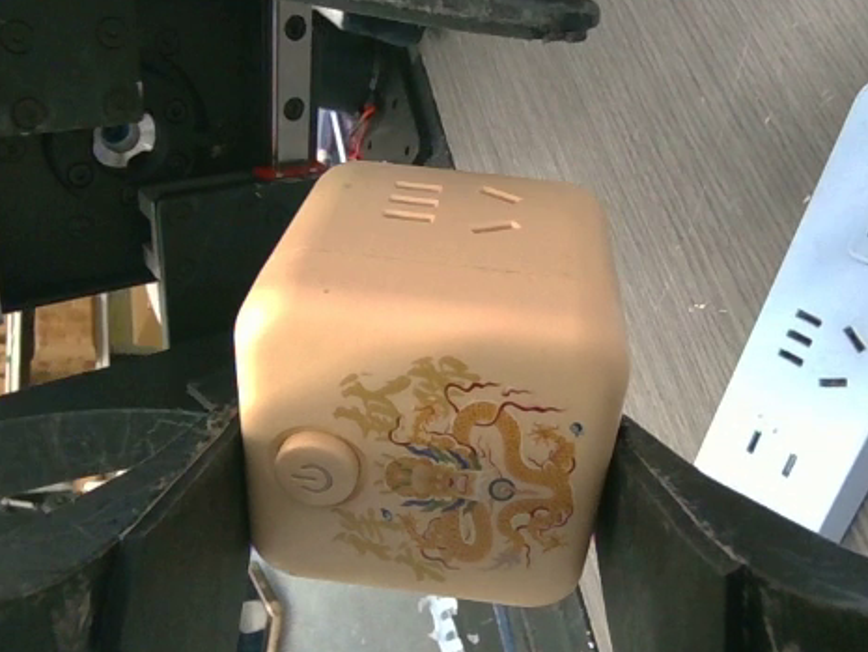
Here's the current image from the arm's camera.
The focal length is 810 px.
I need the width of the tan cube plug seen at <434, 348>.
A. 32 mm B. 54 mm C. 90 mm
B. 54 mm
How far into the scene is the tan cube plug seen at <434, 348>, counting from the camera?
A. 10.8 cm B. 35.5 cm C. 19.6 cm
A. 10.8 cm
